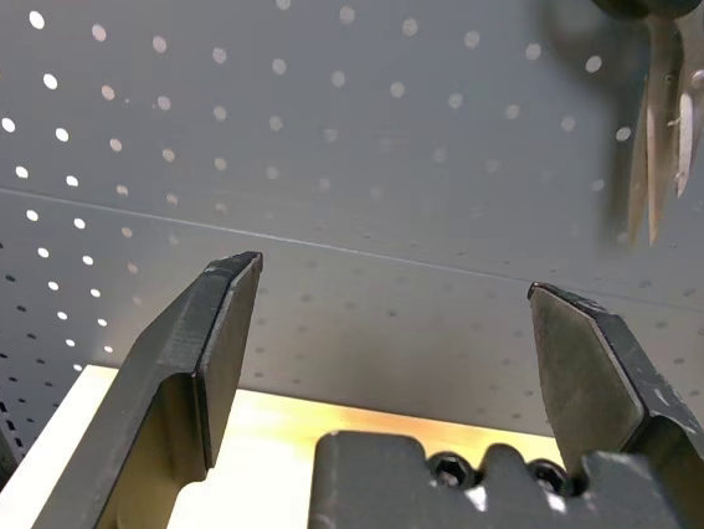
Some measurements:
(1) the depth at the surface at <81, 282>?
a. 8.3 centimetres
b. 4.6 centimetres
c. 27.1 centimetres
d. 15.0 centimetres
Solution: c
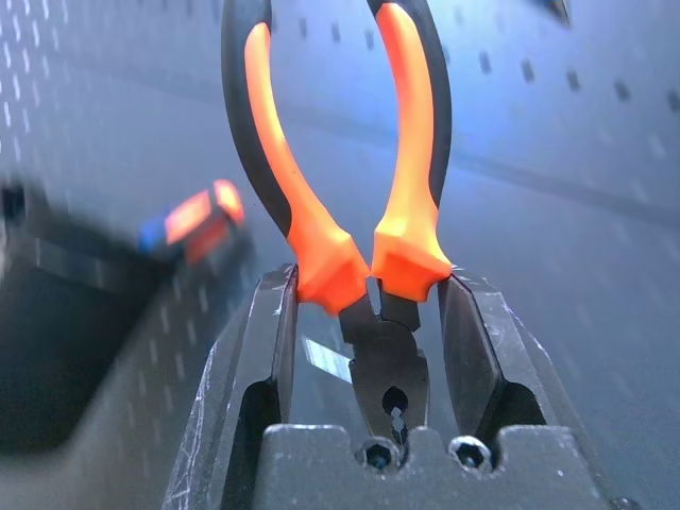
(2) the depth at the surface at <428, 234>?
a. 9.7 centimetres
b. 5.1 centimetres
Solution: a
